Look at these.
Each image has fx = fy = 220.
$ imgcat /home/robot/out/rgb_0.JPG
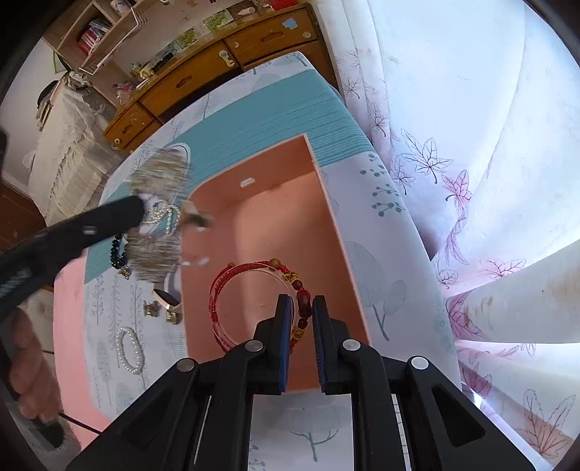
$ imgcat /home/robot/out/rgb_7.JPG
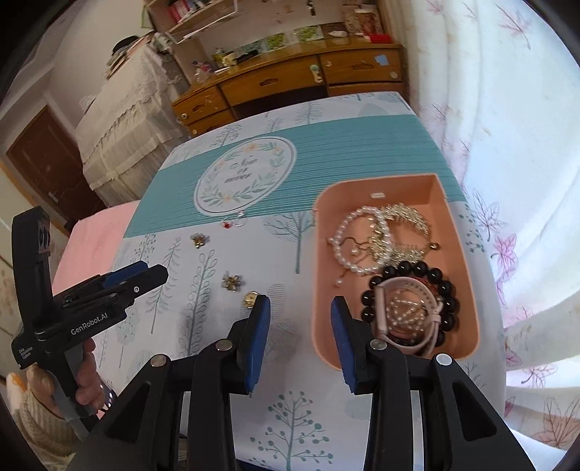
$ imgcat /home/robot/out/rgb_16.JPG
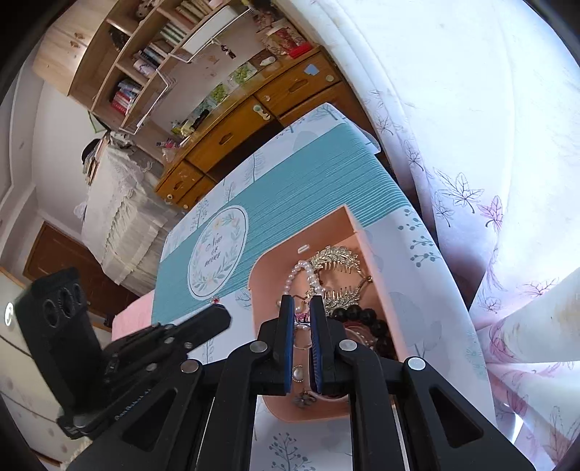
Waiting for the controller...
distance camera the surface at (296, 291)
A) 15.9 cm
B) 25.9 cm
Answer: B)
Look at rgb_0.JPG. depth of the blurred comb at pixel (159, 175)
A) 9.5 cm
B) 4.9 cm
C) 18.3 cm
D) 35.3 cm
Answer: A)
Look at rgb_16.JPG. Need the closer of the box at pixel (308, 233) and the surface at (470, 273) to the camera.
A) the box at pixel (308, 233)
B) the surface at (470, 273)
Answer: A)
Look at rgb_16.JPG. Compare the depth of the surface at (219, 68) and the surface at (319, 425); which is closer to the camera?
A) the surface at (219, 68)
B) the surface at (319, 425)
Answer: B)
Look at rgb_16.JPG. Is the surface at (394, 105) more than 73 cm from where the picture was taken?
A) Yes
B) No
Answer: B)
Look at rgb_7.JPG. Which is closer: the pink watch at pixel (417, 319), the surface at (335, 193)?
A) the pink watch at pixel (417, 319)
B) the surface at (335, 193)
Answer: A)
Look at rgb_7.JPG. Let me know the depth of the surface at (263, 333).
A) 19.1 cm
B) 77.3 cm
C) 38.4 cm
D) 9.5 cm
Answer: D)
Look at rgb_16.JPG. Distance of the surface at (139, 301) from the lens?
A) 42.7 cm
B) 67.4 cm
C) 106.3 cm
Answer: C)
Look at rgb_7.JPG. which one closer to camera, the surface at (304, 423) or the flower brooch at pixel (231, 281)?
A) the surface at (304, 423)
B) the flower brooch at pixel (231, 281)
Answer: A)
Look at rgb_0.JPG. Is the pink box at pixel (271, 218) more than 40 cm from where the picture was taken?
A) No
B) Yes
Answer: A)
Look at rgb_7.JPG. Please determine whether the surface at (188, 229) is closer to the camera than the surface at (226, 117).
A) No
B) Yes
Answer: B)
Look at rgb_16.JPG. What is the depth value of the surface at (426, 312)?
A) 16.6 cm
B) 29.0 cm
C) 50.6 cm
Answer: A)
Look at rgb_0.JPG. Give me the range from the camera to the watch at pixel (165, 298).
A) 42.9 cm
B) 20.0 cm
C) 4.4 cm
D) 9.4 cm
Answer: B)
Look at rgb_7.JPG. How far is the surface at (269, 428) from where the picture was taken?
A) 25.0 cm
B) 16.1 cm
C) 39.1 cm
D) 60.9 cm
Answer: B)
